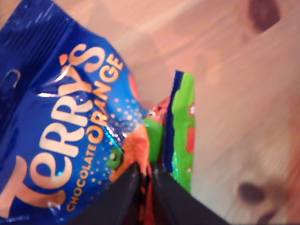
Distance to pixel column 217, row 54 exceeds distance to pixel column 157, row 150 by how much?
Estimated 6 centimetres.

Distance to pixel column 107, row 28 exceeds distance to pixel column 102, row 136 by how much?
Estimated 5 centimetres.

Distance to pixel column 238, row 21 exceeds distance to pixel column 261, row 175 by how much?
Estimated 3 centimetres.

